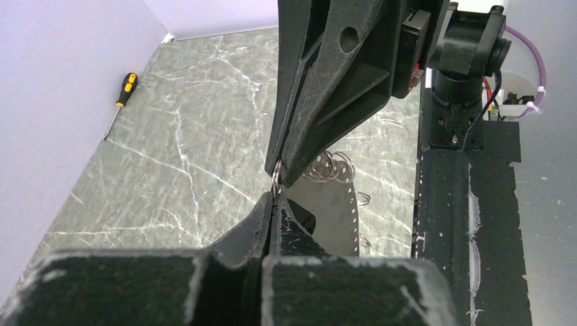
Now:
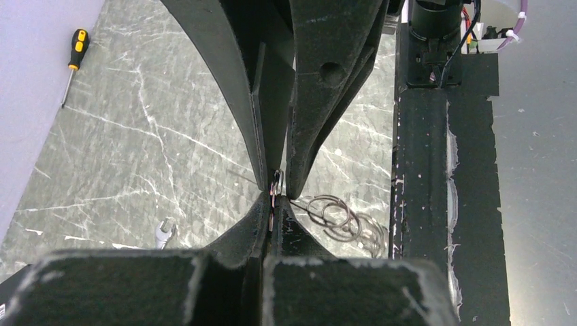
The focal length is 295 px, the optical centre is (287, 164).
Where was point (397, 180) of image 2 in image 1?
[418, 237]
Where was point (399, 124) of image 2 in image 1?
[421, 182]
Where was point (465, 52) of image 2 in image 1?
[486, 119]
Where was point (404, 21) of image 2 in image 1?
[428, 86]
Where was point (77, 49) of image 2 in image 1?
[126, 89]
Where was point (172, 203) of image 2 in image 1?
[195, 239]
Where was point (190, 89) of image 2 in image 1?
[223, 132]
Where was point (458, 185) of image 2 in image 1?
[481, 247]
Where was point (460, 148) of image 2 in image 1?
[483, 210]
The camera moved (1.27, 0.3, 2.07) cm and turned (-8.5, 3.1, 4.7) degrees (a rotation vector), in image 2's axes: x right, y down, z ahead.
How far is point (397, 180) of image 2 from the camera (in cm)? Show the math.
In image 1: (418, 237)
Lens distortion: small
Corrected for the turn = (418, 237) rotated by (8.5, -3.1, -4.7) degrees = (400, 181)
Disparity in x = 400 - 397 = 3 px, too small to triangulate
Depth ≈ 38.0 cm
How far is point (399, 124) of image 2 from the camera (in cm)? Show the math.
In image 1: (421, 182)
Lens distortion: small
Corrected for the turn = (421, 182) rotated by (8.5, -3.1, -4.7) degrees = (402, 128)
Disparity in y = 128 - 124 = 4 px, too small to triangulate
Depth ≈ 40.4 cm
